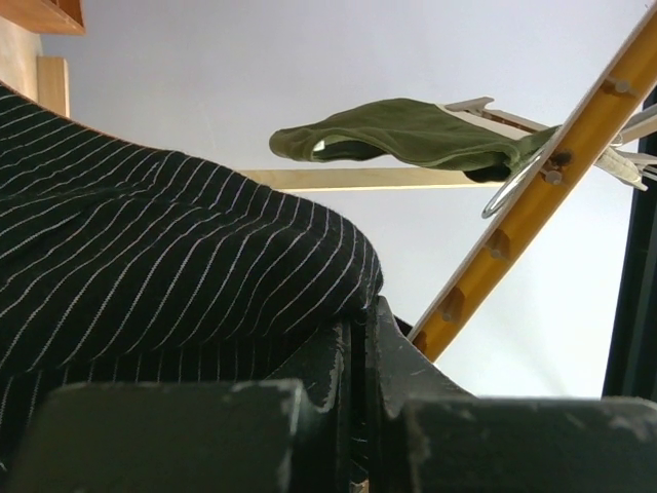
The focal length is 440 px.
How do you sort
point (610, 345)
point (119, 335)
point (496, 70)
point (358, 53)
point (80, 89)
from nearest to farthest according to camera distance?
1. point (119, 335)
2. point (80, 89)
3. point (358, 53)
4. point (496, 70)
5. point (610, 345)

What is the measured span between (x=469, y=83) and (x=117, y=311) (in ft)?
2.28

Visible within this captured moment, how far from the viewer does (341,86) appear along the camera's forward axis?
2.114ft

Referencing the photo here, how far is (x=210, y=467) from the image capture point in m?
0.03

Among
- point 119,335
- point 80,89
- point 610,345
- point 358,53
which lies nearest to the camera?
point 119,335

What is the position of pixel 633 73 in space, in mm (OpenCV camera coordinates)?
(81, -46, 110)

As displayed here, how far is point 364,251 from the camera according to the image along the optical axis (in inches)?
5.36

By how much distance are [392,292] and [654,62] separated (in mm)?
643

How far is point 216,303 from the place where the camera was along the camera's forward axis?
11.6 centimetres

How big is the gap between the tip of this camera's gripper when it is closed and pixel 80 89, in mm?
561

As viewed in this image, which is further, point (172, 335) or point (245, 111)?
point (245, 111)

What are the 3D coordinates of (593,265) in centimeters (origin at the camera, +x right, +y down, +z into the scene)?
(48.3, 3.5, 76.9)

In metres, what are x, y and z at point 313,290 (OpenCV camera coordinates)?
(-0.004, 0.012, 0.119)

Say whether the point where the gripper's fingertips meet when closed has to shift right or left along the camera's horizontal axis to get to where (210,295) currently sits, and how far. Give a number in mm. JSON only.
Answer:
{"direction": "left", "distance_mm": 41}

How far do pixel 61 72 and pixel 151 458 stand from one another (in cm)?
54.4

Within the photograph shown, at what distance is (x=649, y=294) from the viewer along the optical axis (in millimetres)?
1483

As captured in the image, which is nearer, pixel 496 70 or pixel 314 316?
pixel 314 316

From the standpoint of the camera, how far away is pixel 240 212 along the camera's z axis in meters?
0.14

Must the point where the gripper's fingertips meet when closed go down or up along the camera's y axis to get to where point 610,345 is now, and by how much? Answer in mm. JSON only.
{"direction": "down", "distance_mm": 175}

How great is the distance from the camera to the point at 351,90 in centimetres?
65.0

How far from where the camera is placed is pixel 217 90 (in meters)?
0.60

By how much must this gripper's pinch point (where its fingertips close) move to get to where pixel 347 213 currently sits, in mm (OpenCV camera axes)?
(20, -71, 544)

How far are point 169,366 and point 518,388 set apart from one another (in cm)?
83.3

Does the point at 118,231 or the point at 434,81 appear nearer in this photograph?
the point at 118,231

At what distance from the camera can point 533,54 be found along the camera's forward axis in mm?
697
